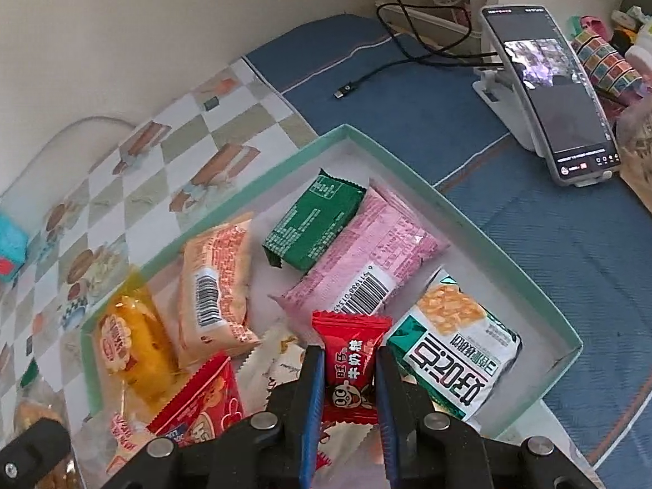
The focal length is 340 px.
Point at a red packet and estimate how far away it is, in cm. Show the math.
Location: (353, 339)
Edge pixels: (342, 422), (352, 314)
Apparent span = sqrt((352 - 342)**2 + (422 - 314)**2) = 108 px
Actual span ~ 4.0 cm
Distance = focal length * actual span / apparent span = 340 * 4.0 / 108 = 12.6 cm
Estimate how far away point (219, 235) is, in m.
0.22
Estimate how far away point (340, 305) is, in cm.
18.1
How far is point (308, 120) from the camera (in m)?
0.32
